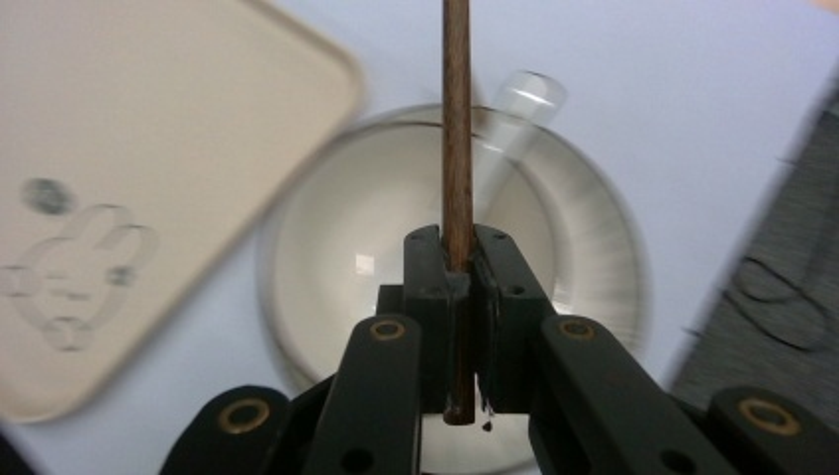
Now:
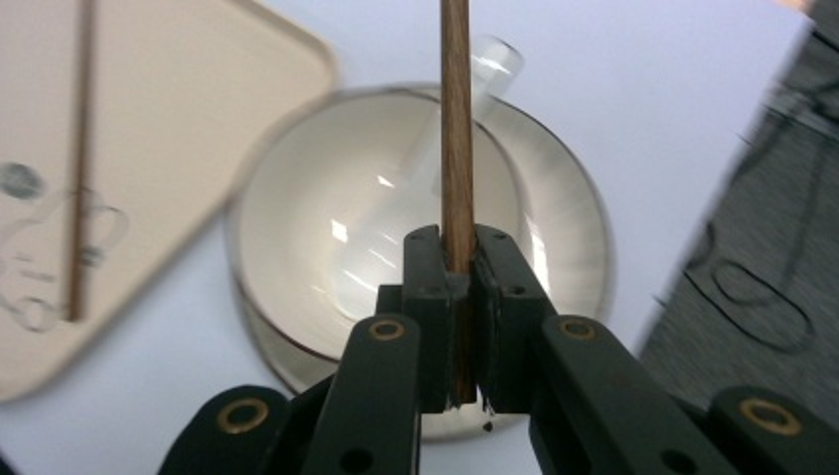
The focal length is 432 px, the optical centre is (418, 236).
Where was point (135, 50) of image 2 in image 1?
[159, 60]
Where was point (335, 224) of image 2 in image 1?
[363, 257]
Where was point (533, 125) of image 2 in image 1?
[566, 150]
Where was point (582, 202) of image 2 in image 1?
[616, 233]
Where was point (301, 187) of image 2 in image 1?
[333, 219]
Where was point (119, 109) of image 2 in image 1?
[145, 123]
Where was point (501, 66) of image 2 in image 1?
[544, 99]
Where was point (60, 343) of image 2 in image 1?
[95, 363]
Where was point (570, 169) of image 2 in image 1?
[604, 197]
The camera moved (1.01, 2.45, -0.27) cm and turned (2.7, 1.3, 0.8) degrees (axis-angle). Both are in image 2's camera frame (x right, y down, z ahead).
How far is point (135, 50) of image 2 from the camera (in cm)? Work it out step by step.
Match in image 1: (159, 60)
Lens distortion: small
Without the rotation = (159, 60) rotated by (-2.7, -1.3, -0.8) degrees = (148, 85)
Disparity in y = 85 − 50 = 35 px
Pixels from centre = 85 − 236 = -151 px
Depth = (focal length × move down − pixels from centre × move ahead) / disparity = (432 × 2.45 − (-151) × (-0.27)) / 35 = (1058.4 − 40.77) / 35 = 1017.63 / 35 = 29.1 cm
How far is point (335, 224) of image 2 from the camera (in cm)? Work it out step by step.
Match in image 1: (363, 257)
Lens distortion: small
Without the rotation = (363, 257) rotated by (-2.7, -1.3, -0.8) degrees = (353, 278)
Disparity in y = 278 − 224 = 54 px
Pixels from centre = 278 − 236 = 42 px
Depth = (focal length × move down − pixels from centre × move ahead) / disparity = (432 × 2.45 − 42 × (-0.27)) / 54 = (1058.4 − (-11.34)) / 54 = 1069.74 / 54 = 19.8 cm
